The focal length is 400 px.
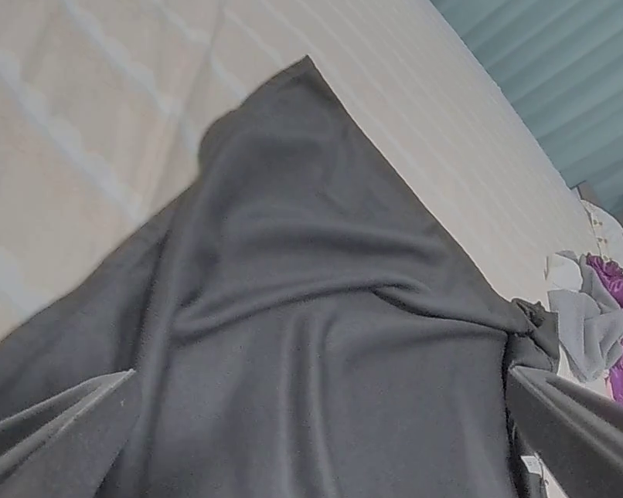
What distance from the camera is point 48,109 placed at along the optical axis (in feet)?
0.638

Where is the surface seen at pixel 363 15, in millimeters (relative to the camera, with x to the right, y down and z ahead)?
(85, -383, 586)

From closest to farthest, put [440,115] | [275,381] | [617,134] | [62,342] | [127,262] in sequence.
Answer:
[62,342] → [127,262] → [275,381] → [440,115] → [617,134]

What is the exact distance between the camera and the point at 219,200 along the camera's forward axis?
0.245 meters

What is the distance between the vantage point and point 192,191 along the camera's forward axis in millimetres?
234

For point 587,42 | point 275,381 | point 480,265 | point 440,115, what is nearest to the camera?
point 275,381

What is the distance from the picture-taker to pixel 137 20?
0.259m

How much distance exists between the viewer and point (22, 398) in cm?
14.4

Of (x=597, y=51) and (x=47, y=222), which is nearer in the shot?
(x=47, y=222)

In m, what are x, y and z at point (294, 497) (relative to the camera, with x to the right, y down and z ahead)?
(-0.010, 0.138, 0.207)

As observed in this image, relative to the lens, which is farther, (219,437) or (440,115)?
(440,115)

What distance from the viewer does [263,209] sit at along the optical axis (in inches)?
10.60

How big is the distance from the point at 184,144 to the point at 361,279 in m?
0.160

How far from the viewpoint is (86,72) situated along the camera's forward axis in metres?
0.218

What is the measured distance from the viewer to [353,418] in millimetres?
257

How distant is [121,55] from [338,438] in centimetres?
28.9

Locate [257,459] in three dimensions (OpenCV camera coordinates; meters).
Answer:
(-0.029, 0.112, 0.203)

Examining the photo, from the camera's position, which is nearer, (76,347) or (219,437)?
(76,347)

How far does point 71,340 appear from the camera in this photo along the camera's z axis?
0.541ft

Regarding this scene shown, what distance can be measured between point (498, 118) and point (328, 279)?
90.0cm

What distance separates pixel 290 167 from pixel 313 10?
11.77 inches

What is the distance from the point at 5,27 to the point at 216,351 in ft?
0.761

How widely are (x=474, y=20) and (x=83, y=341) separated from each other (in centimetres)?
168.6
